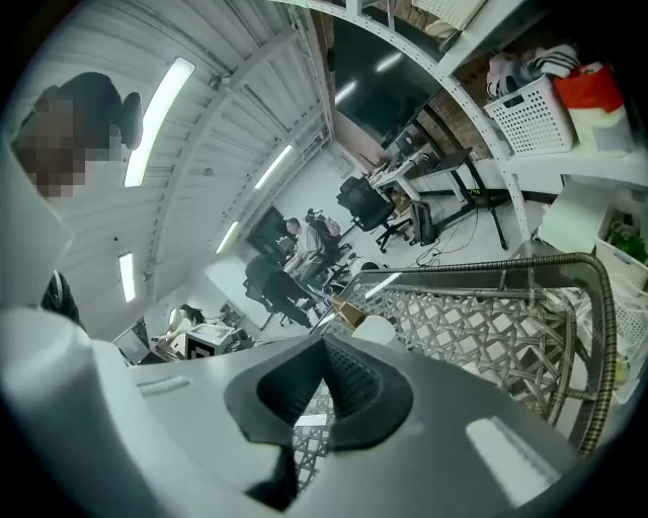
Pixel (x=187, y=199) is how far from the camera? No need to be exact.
2.0 m.

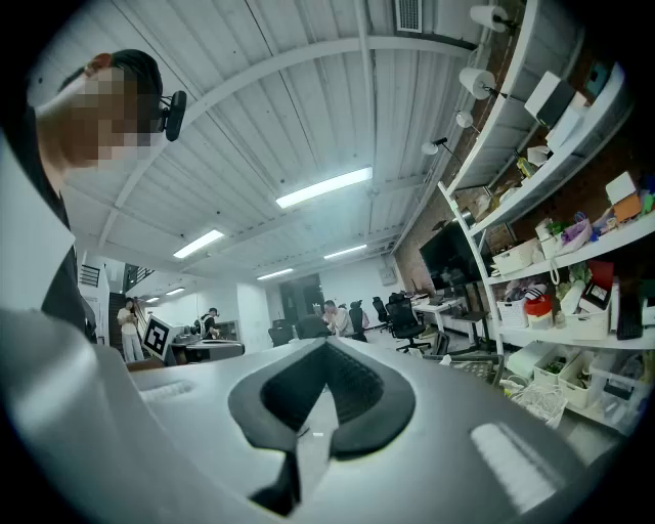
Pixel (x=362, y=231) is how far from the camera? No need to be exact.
4.1 m.

